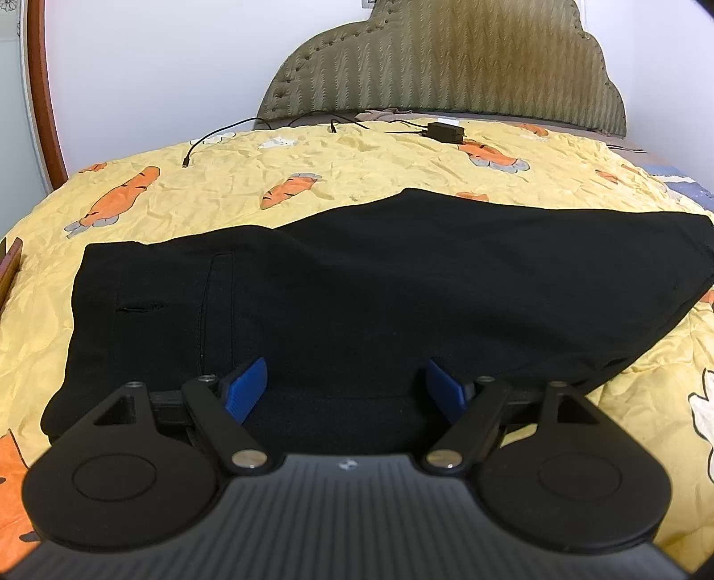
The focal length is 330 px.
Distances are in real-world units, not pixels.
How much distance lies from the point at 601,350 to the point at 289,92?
104.2cm

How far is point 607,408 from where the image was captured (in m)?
0.129

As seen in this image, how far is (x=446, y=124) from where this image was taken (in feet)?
1.896

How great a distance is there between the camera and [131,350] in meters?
0.144

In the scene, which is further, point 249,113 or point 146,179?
point 249,113

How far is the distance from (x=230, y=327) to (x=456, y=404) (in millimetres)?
114

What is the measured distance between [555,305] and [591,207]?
0.850ft

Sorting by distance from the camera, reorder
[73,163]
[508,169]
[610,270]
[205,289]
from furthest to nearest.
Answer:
[73,163] → [508,169] → [610,270] → [205,289]

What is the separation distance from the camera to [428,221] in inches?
10.44

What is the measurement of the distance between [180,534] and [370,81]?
1.160 m

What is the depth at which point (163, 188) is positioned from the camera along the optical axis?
1.314 feet

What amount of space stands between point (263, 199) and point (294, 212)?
0.178ft

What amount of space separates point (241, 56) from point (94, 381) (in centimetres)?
104.4

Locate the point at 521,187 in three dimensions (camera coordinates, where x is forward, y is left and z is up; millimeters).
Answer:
(365, -221, 122)

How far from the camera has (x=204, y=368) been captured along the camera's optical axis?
140mm

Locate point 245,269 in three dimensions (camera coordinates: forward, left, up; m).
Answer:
(0.197, 0.062, 0.009)

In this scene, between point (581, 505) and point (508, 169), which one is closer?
point (581, 505)

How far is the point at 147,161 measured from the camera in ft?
1.762

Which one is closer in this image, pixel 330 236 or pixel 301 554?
pixel 301 554

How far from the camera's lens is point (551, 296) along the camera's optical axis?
7.49 inches

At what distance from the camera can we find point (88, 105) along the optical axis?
716 millimetres

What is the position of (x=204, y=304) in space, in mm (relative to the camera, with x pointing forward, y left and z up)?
(172, 78, -11)

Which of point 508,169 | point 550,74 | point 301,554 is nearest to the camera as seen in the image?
point 301,554
